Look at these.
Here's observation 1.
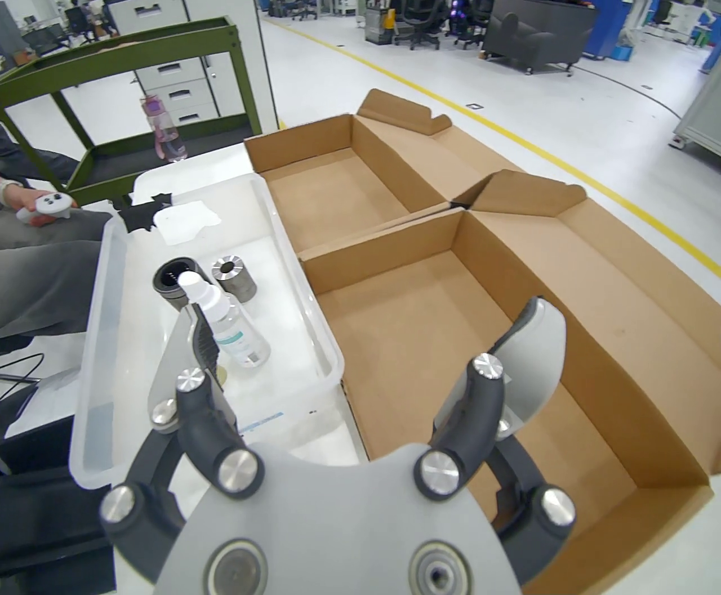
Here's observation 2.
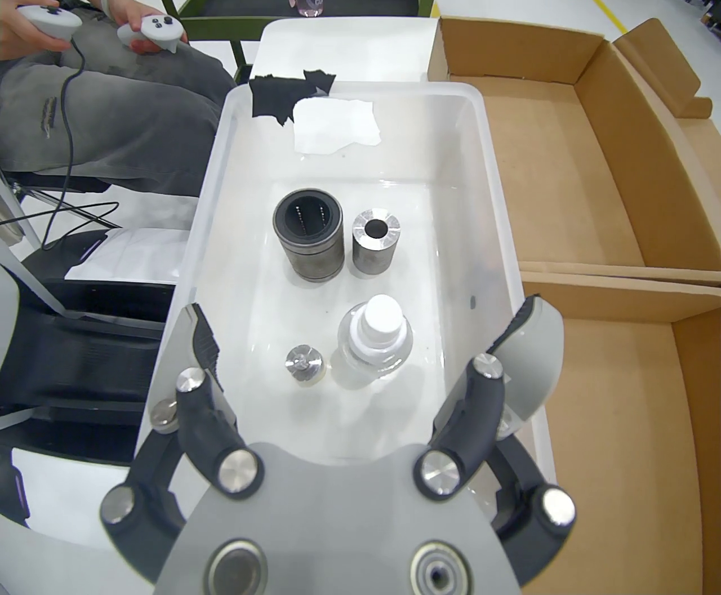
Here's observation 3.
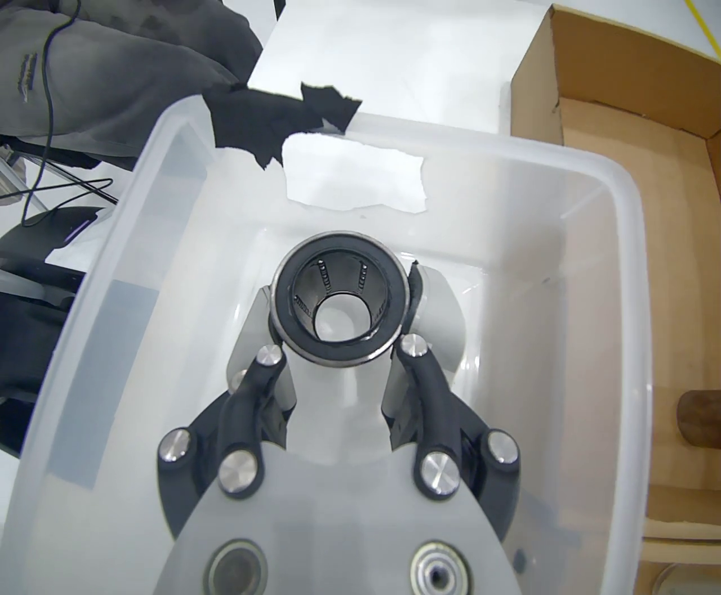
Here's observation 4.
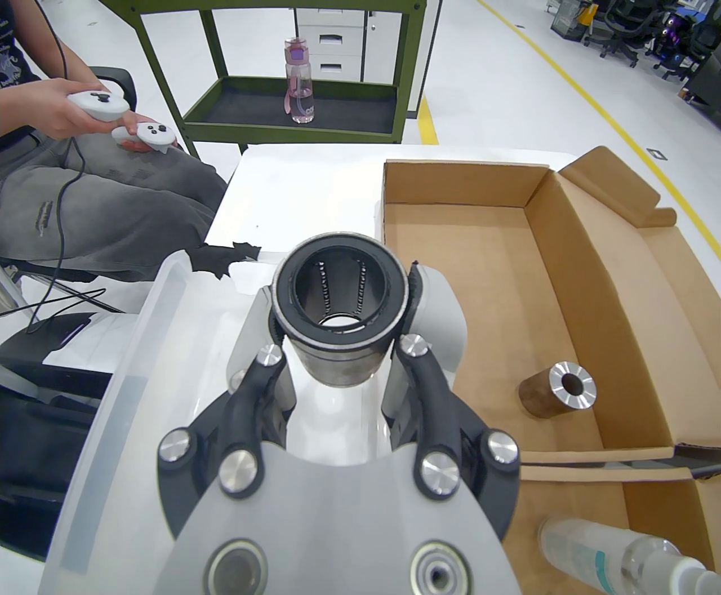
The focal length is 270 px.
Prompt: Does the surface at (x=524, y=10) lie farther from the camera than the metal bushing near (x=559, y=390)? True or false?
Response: true

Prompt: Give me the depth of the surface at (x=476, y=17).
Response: 113.1 in

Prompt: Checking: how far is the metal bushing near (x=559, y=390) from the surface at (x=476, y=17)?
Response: 172.1 in

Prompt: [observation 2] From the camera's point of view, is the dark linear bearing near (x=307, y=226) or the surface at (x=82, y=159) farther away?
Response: the surface at (x=82, y=159)

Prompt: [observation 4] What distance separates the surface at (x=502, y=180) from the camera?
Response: 13.5 in

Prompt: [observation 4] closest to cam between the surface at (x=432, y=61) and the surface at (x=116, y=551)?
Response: the surface at (x=116, y=551)

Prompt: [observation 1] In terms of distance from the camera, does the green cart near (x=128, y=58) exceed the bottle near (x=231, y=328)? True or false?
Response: true

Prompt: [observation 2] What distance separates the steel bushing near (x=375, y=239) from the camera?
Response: 8.3 in

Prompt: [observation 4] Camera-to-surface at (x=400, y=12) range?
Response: 20.1 in

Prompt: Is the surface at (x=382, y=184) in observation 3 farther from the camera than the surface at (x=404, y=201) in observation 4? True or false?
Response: false

